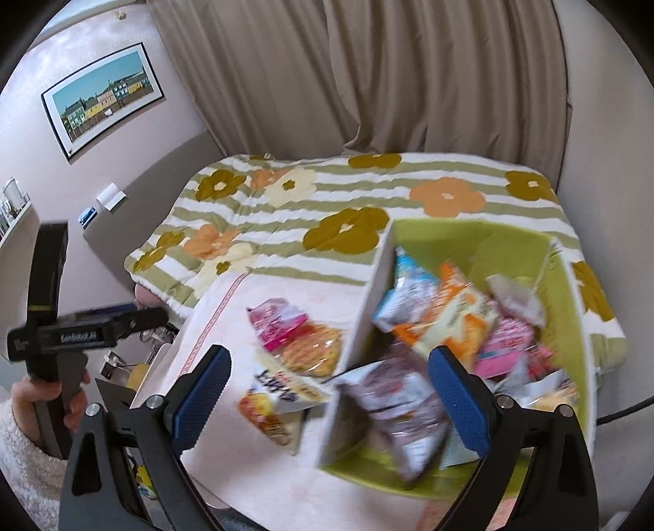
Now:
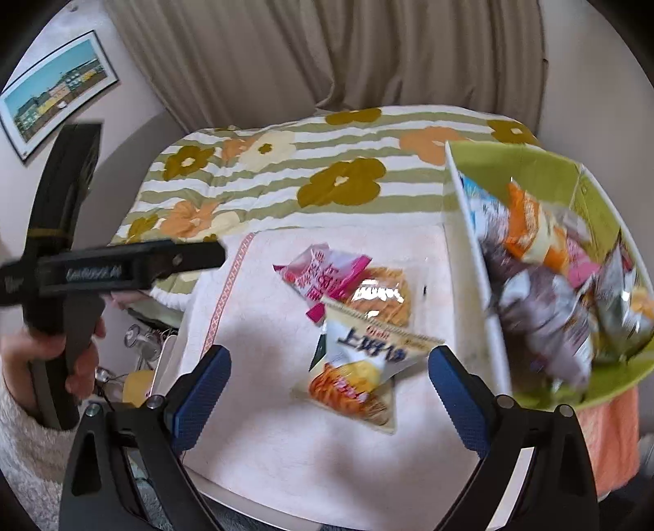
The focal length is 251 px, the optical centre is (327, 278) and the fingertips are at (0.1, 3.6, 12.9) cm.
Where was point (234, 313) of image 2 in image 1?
[215, 336]
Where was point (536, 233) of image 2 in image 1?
[433, 323]
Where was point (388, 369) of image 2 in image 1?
[283, 405]
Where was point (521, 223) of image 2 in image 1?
[432, 308]
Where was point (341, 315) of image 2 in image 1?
[262, 359]
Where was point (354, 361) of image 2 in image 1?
[259, 392]
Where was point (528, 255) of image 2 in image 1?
[421, 342]
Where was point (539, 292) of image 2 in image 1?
[375, 383]
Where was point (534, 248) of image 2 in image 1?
[427, 337]
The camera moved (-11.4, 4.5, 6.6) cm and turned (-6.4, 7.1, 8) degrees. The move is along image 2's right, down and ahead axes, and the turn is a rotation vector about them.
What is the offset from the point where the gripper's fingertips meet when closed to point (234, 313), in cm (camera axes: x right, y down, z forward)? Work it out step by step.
Match in image 1: (215, 336)
Lens distortion: too large to triangulate
Estimated depth ~ 34.9 cm
Right of the camera ~ -13.9 cm
Down from the camera ~ 5.2 cm
From the fingertips = (right, down, depth) - fingertips = (-13.9, 5.2, 34.9) - (0.1, 3.6, 12.9) = (-14.0, 1.6, 22.0) cm
If I closed now, would that point be between the fingertips? no
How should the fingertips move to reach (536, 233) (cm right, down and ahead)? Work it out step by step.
Match in image 1: (433, 323)
Lens distortion: too large to triangulate
Estimated depth ~ 16.3 cm
Right of the camera ~ 18.7 cm
Down from the camera ~ -4.0 cm
From the fingertips = (right, down, depth) - fingertips = (18.7, -4.0, 16.3) - (0.1, 3.6, 12.9) = (18.6, -7.6, 3.4) cm
If I closed now, would that point be between the fingertips? no
